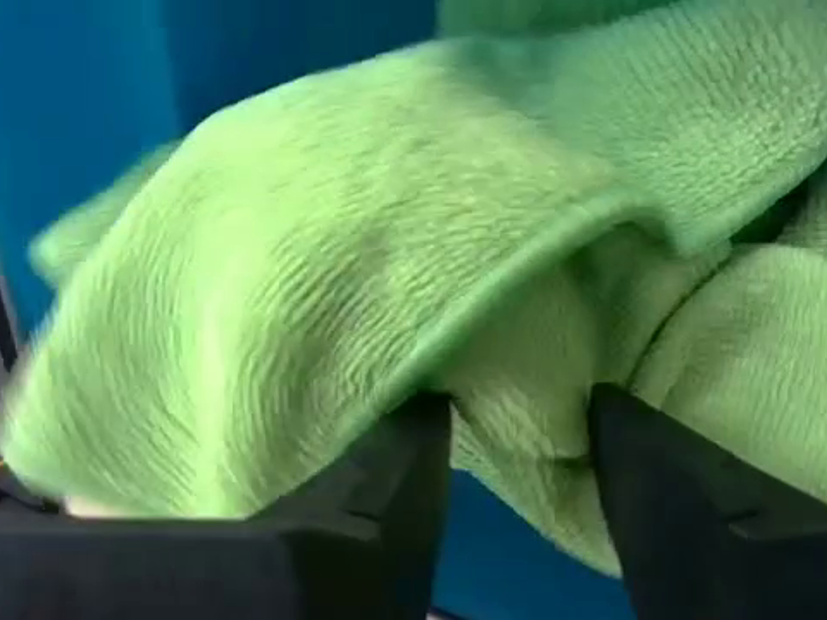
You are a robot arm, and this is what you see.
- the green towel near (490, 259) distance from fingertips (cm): 3.6
